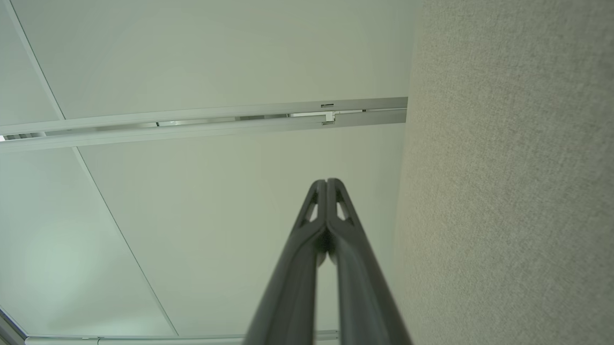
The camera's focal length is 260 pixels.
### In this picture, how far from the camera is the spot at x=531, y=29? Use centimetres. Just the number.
13

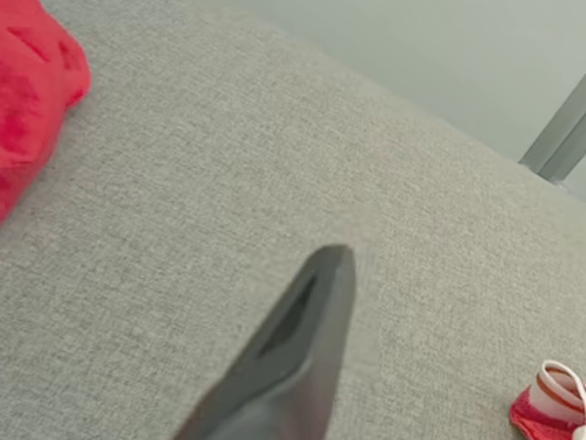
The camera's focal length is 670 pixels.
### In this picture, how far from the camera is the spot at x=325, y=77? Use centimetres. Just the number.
41

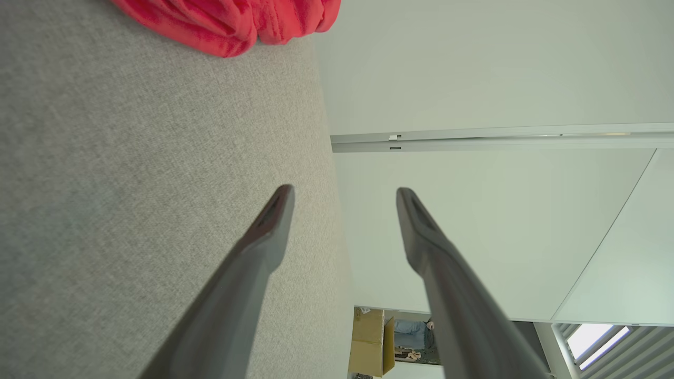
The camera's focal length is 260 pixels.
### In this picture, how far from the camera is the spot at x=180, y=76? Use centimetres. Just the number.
13

